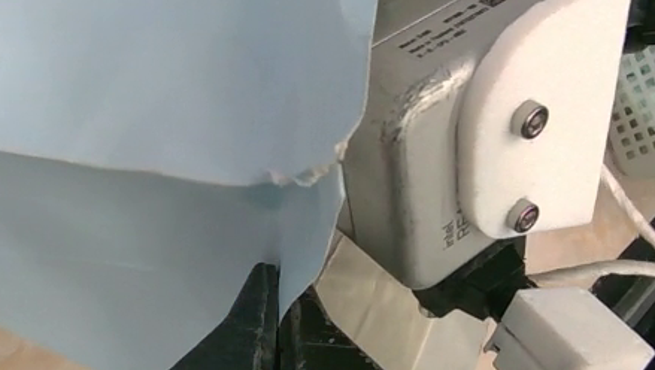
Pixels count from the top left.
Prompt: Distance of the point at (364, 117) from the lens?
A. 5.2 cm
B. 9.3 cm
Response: B

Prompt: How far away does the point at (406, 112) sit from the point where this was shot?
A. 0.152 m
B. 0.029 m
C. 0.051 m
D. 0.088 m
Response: D

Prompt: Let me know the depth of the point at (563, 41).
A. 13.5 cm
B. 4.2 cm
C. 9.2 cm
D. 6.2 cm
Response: C

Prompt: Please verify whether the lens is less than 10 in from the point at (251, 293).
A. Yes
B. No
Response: A

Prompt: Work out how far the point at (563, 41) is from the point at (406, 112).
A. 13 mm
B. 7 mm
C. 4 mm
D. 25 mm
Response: D

